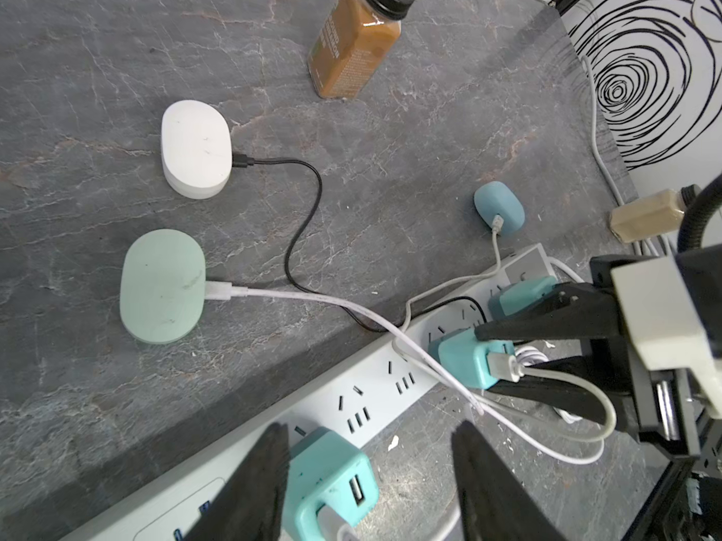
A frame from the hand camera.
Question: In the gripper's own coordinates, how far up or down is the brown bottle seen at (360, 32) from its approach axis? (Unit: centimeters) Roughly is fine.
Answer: up 10 cm

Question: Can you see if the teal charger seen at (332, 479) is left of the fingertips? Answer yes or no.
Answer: yes

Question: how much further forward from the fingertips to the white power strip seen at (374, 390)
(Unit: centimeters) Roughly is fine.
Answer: 11 cm

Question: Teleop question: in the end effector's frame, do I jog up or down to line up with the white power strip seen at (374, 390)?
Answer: down

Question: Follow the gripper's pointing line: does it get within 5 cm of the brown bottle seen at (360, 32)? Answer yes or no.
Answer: no

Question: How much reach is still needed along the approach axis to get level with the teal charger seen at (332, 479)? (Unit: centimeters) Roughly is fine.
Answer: 4 cm

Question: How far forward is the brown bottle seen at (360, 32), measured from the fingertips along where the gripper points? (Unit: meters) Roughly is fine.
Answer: 0.23 m

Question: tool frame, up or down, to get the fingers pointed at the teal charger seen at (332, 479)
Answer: down

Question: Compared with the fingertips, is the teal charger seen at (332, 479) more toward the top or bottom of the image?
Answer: bottom

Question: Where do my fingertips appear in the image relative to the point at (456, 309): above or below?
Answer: below

